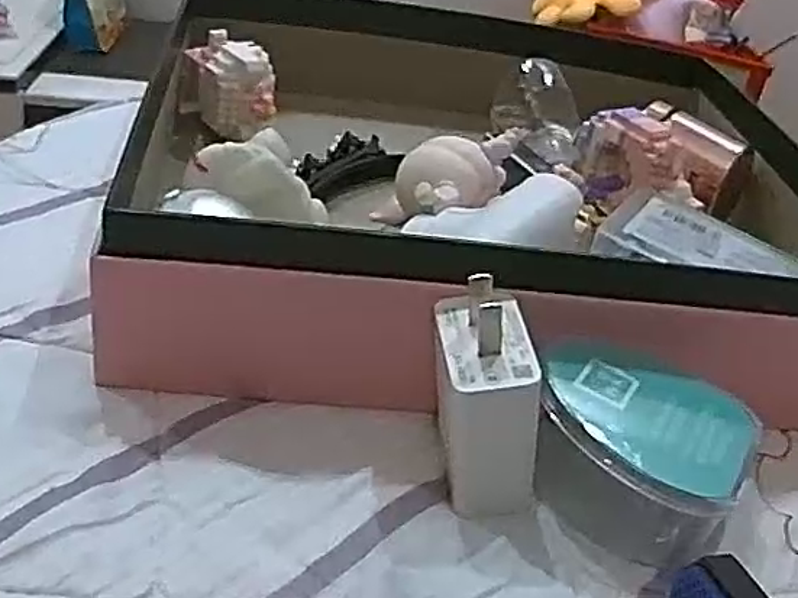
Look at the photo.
In the photo, does the box near (203,303) lie right or left of the white charger?
Left.
Is the measured width of the white charger above 5.6 cm? (yes/no)
No.
